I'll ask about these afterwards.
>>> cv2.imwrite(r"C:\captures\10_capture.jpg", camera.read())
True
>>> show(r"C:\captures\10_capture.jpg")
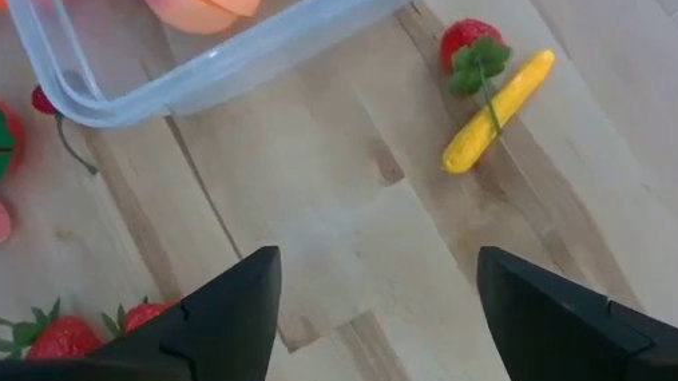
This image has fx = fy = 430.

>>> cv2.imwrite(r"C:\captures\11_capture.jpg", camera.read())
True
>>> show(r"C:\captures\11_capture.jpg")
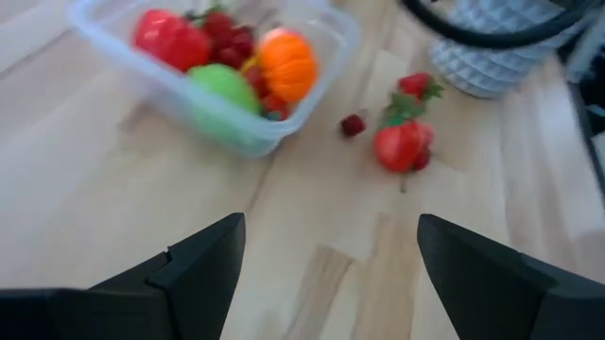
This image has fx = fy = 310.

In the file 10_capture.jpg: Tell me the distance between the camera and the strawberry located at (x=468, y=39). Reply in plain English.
Approximately 18.0 cm.
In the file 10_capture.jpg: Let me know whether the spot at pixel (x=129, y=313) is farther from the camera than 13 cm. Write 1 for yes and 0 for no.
1
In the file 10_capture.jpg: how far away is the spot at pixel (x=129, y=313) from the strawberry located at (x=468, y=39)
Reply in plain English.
I get 18.9 cm.
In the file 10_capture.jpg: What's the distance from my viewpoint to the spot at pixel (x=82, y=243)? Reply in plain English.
I'd say 22.5 cm.
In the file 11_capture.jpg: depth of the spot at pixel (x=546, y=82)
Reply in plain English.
50.2 cm from the camera.
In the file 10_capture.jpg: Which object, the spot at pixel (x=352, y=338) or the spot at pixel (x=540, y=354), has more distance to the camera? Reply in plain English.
The more distant is the spot at pixel (x=352, y=338).
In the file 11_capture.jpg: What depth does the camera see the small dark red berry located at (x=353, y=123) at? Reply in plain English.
Depth: 28.9 cm.
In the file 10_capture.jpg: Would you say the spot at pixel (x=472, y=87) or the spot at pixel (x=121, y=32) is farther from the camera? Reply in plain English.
It's the spot at pixel (x=121, y=32).
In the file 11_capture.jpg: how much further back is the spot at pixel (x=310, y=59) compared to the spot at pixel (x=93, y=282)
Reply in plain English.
The spot at pixel (x=310, y=59) is 6.7 cm farther back.
